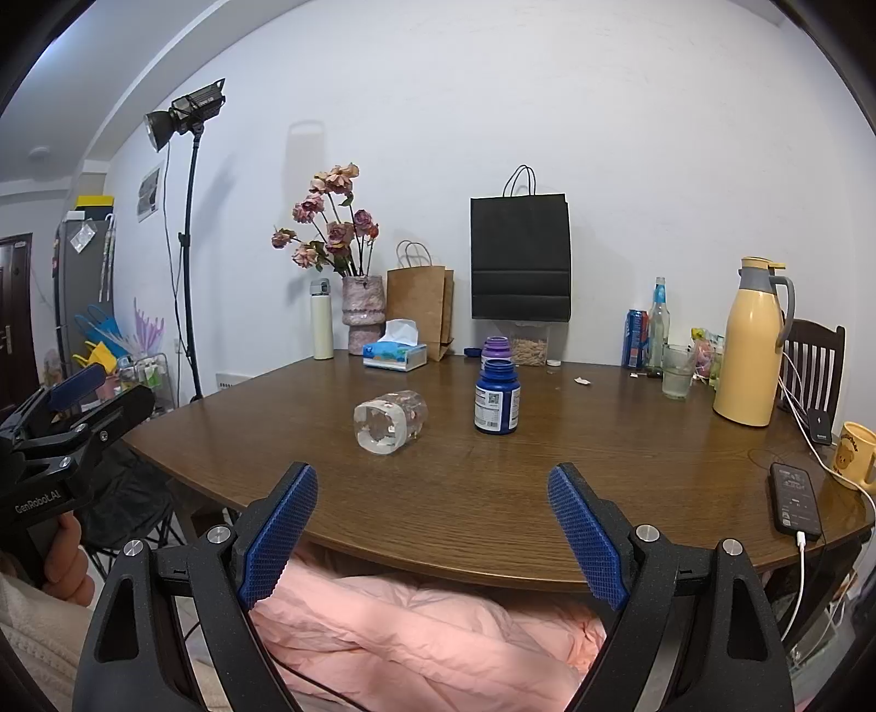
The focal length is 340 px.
If the blue bottle at (497, 391) and the purple-lidded jar were towed in a line straight toward the camera, would the purple-lidded jar be in front?
Answer:
No.
Standing equally far from each, which of the blue bottle at (497, 391) or the black bag at (521, 248) would call for the shorter focal length to fill the shot?
Answer:
The black bag.
